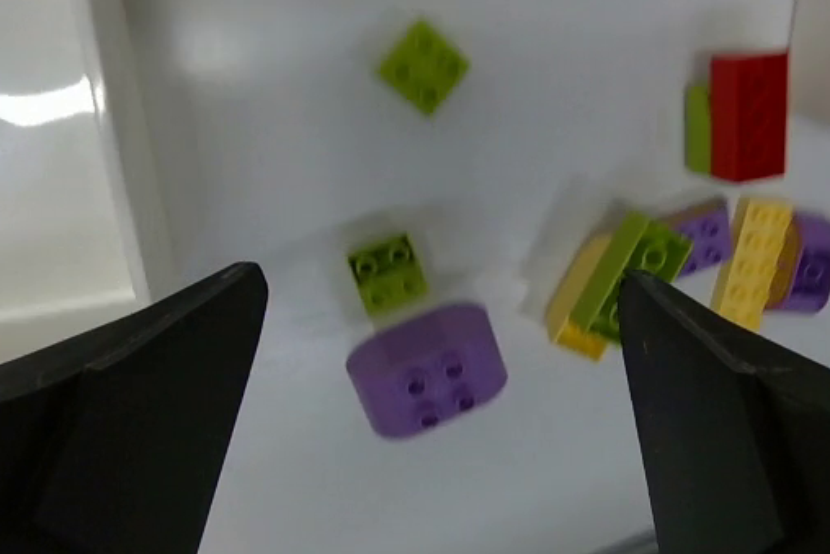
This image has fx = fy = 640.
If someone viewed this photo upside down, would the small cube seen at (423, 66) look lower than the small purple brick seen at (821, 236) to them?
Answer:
yes
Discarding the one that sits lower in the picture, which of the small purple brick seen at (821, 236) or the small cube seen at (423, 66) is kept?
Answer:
the small cube
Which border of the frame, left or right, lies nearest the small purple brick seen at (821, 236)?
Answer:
right
